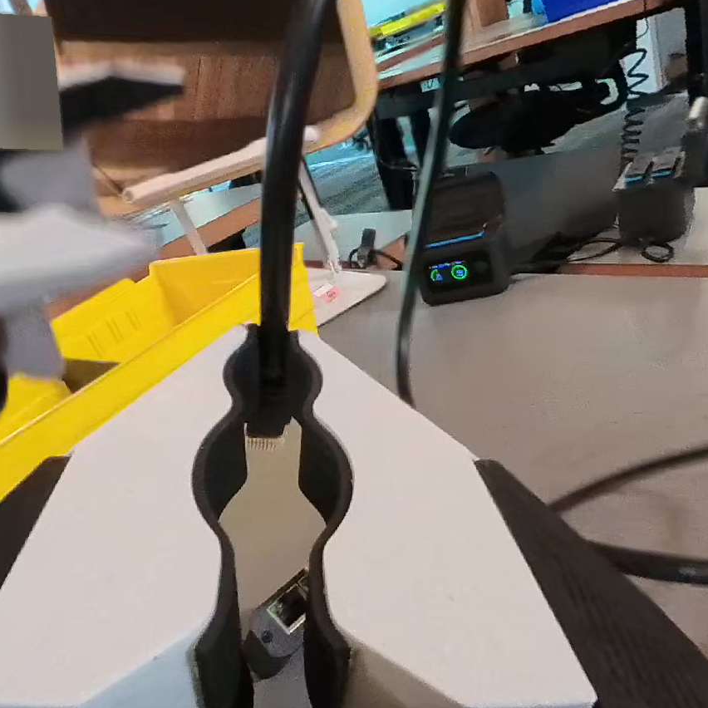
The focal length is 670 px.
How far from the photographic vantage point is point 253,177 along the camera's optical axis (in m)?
1.577

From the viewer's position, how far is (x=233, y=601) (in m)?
0.072

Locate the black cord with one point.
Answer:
[286, 76]

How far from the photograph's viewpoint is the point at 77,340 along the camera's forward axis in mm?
582

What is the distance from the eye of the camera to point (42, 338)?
199 millimetres

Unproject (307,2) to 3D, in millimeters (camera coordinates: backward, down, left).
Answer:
(-108, -54, 8)

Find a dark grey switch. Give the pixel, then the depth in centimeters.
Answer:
(277,625), 26.2 centimeters

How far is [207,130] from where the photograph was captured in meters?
0.646

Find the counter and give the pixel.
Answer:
(688, 370)

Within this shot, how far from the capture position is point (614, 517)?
1.042 feet

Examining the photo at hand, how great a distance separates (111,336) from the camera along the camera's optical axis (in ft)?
1.991

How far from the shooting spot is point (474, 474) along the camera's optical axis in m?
0.095
